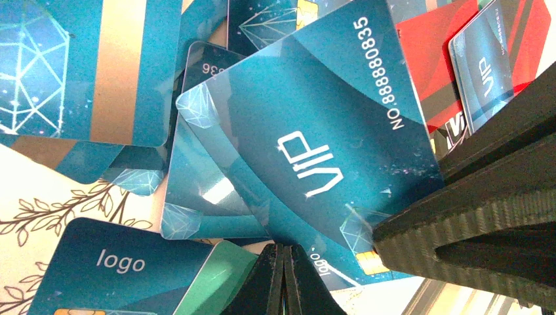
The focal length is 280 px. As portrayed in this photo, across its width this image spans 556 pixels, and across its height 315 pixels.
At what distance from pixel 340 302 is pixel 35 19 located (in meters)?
0.133

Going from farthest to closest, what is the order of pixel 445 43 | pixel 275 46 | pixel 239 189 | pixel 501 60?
1. pixel 501 60
2. pixel 445 43
3. pixel 239 189
4. pixel 275 46

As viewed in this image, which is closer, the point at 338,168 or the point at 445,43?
the point at 338,168

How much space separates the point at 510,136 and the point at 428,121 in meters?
0.070

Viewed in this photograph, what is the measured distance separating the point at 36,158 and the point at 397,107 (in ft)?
0.265

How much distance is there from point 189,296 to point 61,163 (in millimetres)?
50

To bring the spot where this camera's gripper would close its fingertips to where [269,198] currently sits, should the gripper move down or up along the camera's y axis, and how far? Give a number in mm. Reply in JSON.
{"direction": "up", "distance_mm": 22}

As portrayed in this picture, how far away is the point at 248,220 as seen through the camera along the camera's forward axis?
89 millimetres

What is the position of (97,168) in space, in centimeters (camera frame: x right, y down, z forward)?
(-4.4, 0.3, 6.7)

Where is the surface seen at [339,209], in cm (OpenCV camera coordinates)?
(1.7, 1.5, 8.2)

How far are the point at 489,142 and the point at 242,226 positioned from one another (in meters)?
0.072

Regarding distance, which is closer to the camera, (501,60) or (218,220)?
(218,220)

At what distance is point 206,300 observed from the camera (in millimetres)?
86

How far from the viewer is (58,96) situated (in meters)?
0.061

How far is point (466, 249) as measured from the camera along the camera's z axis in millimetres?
80

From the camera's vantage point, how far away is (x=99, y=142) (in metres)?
0.066

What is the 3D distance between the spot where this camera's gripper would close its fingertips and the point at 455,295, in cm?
13.9

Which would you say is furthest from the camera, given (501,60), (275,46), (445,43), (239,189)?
(501,60)

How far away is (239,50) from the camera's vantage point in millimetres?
83

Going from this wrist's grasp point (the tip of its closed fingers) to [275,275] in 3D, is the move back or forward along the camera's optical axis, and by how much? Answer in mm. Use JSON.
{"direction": "back", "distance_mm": 21}

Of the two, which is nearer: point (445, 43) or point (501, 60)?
point (445, 43)

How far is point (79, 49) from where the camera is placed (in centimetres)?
6.2

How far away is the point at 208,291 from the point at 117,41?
7.3 centimetres

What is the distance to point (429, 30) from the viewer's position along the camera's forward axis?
13.1 centimetres

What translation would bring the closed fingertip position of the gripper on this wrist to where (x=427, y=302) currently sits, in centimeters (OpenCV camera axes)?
(8.1, 4.6, 6.1)

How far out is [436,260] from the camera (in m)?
0.076

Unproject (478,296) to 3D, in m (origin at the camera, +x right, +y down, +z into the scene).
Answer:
(0.133, 0.093, 0.187)
